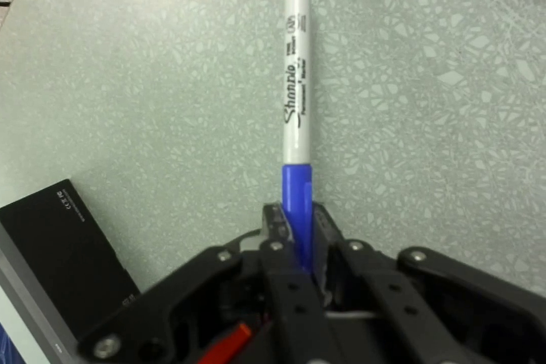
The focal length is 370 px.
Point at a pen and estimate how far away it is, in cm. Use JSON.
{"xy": [298, 101], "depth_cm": 16.8}
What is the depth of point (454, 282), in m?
0.106
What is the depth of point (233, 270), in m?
0.115
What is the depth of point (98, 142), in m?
0.327
